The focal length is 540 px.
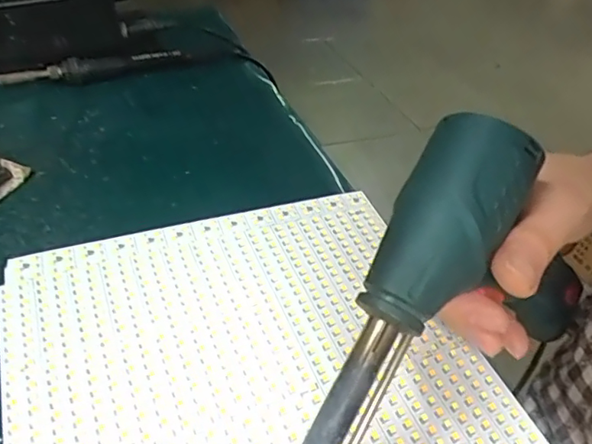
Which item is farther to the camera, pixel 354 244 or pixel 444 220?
pixel 354 244

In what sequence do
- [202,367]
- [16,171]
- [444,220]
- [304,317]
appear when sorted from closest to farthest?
[444,220] → [202,367] → [304,317] → [16,171]

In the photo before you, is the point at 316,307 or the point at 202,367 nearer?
the point at 202,367

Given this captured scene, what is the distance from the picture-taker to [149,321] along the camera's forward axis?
0.29m

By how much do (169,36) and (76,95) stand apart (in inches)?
4.26

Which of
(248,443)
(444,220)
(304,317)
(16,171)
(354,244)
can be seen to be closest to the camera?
(444,220)

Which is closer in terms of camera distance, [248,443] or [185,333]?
[248,443]

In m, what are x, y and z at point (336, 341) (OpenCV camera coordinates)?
(0.022, 0.064, 0.291)

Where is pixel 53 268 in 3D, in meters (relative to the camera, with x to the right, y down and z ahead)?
(-0.141, 0.027, 0.309)

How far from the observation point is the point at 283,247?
13.33 inches

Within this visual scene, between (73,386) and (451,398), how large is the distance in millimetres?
186

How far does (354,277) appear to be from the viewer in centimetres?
32.5

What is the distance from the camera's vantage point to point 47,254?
12.38 inches

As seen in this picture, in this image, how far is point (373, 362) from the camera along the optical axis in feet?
0.65

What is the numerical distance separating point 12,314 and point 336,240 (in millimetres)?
193

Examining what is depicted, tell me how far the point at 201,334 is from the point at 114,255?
0.08 metres

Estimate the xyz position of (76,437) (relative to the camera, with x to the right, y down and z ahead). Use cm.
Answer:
(-9.8, 9.7, 23.8)

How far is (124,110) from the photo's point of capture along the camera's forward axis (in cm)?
47.5

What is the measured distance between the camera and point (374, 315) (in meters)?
0.20

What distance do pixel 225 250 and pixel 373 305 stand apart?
151 mm

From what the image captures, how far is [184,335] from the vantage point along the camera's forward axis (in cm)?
28.4

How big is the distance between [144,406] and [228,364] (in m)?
0.04

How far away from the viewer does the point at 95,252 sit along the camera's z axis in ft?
1.06
